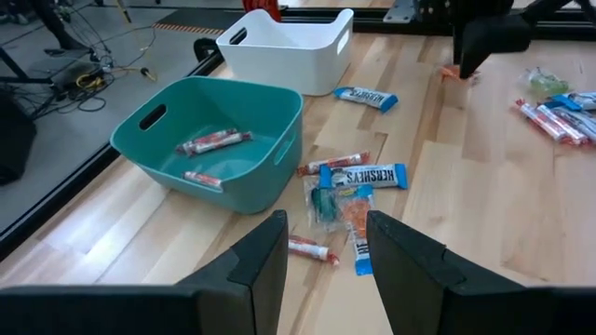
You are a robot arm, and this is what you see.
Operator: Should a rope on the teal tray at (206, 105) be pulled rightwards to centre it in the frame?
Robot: yes
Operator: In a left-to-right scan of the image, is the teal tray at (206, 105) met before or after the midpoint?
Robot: before
